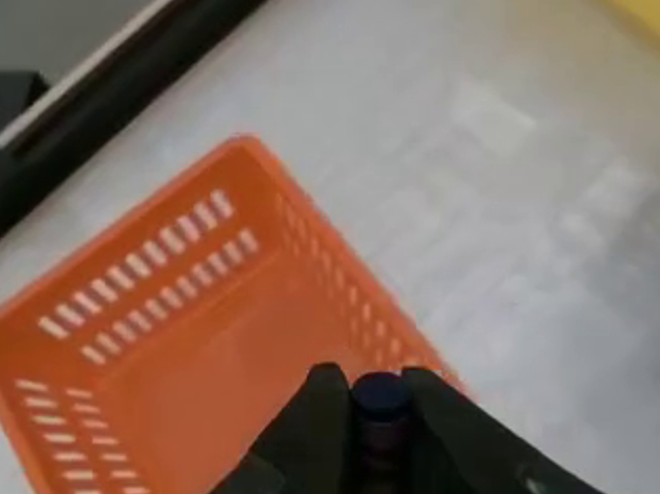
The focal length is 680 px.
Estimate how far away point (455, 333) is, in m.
0.240
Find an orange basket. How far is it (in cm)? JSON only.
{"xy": [162, 350], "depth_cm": 25.3}
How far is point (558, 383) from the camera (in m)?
0.227
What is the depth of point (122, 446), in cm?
23.8
